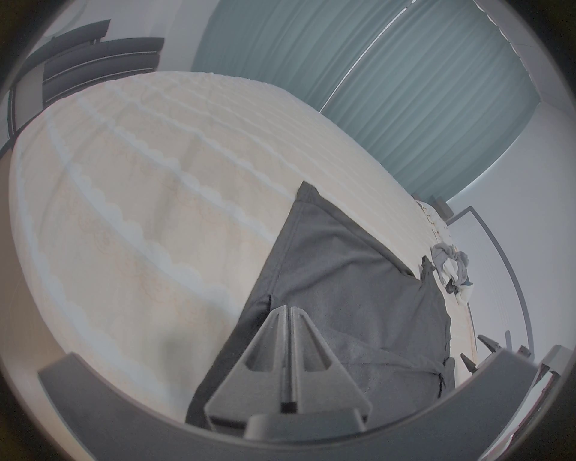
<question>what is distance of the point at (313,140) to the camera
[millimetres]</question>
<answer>425 millimeters.</answer>
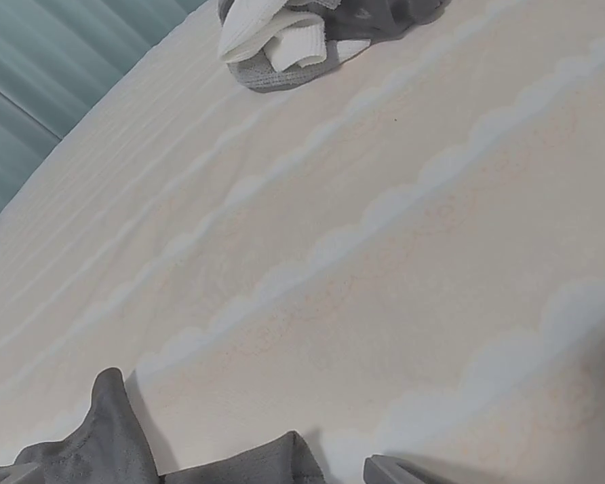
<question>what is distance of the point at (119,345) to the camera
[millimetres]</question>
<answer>188 millimeters.</answer>
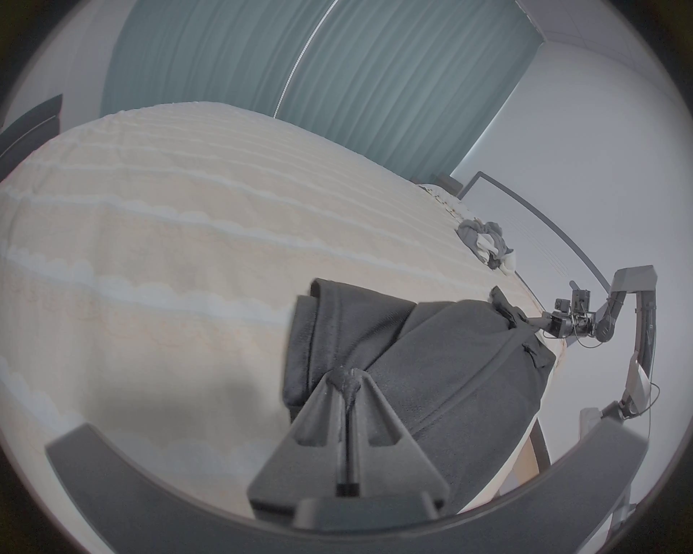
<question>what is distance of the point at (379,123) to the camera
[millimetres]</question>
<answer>1178 millimeters.</answer>
